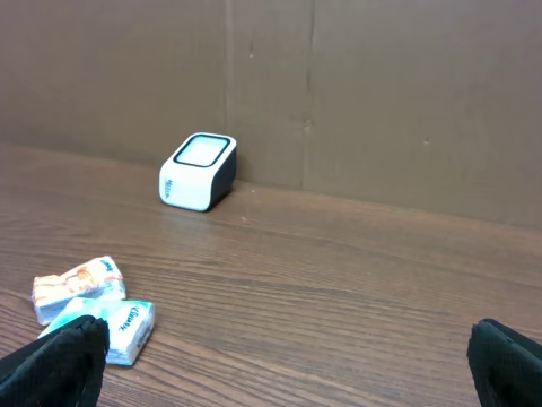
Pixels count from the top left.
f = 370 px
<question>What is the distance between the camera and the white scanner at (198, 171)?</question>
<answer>about 54.5 centimetres</answer>
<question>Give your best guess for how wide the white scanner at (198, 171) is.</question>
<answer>about 11.4 centimetres</answer>
